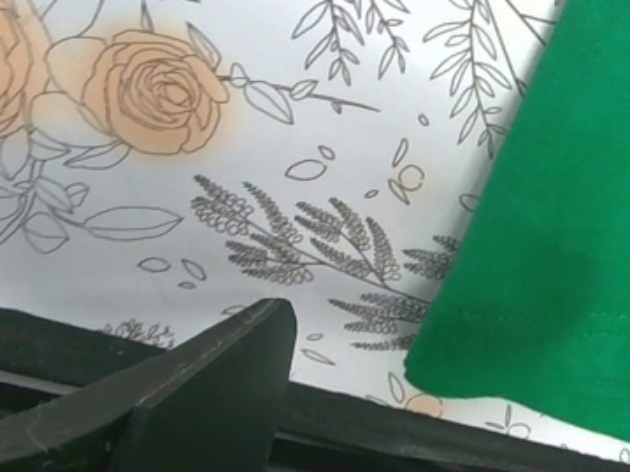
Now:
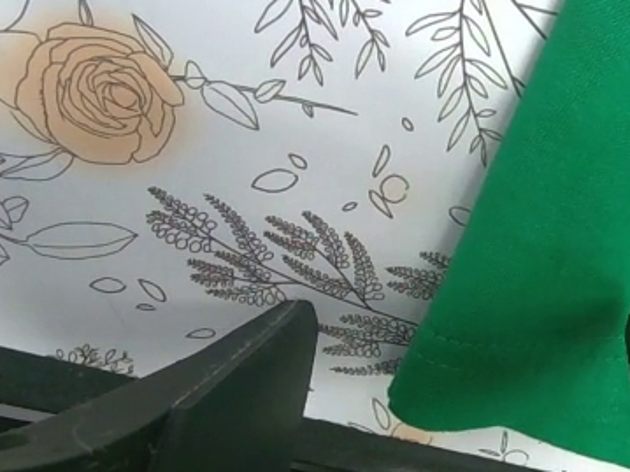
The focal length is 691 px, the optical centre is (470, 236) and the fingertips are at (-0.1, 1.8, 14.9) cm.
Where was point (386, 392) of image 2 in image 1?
[402, 364]
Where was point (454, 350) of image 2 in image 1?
[464, 323]
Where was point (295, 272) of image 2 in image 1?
[322, 254]
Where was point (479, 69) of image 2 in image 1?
[487, 71]
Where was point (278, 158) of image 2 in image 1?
[309, 150]
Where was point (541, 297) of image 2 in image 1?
[541, 277]
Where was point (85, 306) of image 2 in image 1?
[133, 284]
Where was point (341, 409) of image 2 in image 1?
[360, 382]
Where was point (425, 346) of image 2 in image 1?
[438, 321]
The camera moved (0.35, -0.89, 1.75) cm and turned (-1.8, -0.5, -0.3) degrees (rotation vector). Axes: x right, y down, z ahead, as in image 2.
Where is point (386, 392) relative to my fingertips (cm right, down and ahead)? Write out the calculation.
In image 1: (402, 364)
Lens distortion: small
Corrected for the turn = (402, 364) rotated by (1.8, 0.5, 0.3) degrees = (408, 341)
Shift in y = 341 − 392 = -51 px
Pixels from centre = 341 − 236 = 105 px
Depth = (focal length × move down − pixels from centre × move ahead) / shift = (691 × (-0.89) − 105 × 1.75) / (-51) = (-614.99 − 183.75) / (-51) = -798.74 / (-51) = 15.7 cm
Right of the camera = (x − centre x) × depth / focal length = (386 − 470) × 15.7 / 691 = -1.9 cm
Down from the camera = (y − centre y) × depth / focal length = (392 − 236) × 15.7 / 691 = 3.5 cm
From the fingertips = (right, down, depth) − fingertips = (-1.9, 3.5, 15.7) − (-0.1, 1.8, 14.9) = (-1.8, 1.7, 0.8) cm
If I closed now, would that point be between the fingertips? maybe
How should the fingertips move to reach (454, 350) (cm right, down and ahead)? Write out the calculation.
In image 1: (464, 323)
Lens distortion: small
Corrected for the turn = (464, 323) rotated by (1.8, 0.5, 0.3) degrees = (470, 301)
Shift in y = 301 − 350 = -49 px
Pixels from centre = 301 − 236 = 65 px
Depth = (focal length × move down − pixels from centre × move ahead) / shift = (691 × (-0.89) − 65 × 1.75) / (-49) = (-614.99 − 113.75) / (-49) = -728.74 / (-49) = 14.9 cm
Right of the camera = (x − centre x) × depth / focal length = (454 − 470) × 14.9 / 691 = -0.3 cm
Down from the camera = (y − centre y) × depth / focal length = (350 − 236) × 14.9 / 691 = 2.5 cm
From the fingertips = (right, down, depth) − fingertips = (-0.3, 2.5, 14.9) − (-0.1, 1.8, 14.9) = (-0.2, 0.7, 0.0) cm
If I closed now, would that point be between the fingertips? yes
